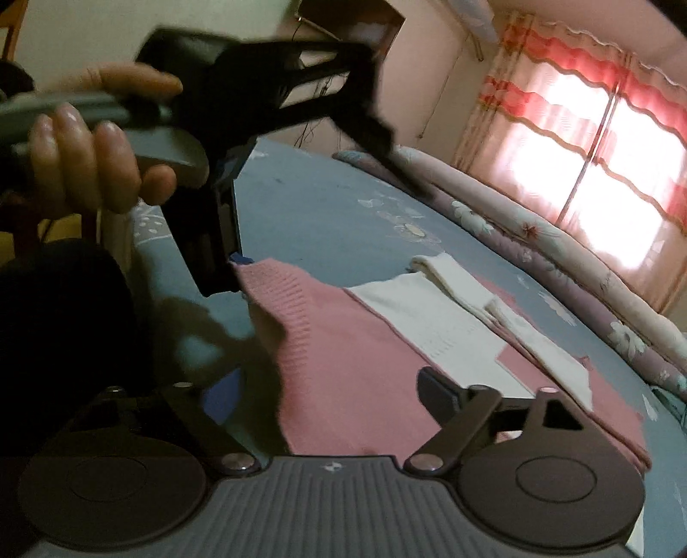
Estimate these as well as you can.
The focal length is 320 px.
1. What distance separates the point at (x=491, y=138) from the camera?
About 2.18 meters
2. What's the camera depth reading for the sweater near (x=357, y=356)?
About 0.24 meters
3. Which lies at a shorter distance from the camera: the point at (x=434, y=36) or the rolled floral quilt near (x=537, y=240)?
The rolled floral quilt near (x=537, y=240)
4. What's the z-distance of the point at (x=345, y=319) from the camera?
About 0.27 meters
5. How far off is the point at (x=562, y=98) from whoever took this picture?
About 1.67 meters
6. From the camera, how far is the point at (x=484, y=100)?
About 2.13 meters
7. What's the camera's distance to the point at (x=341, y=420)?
About 0.18 meters
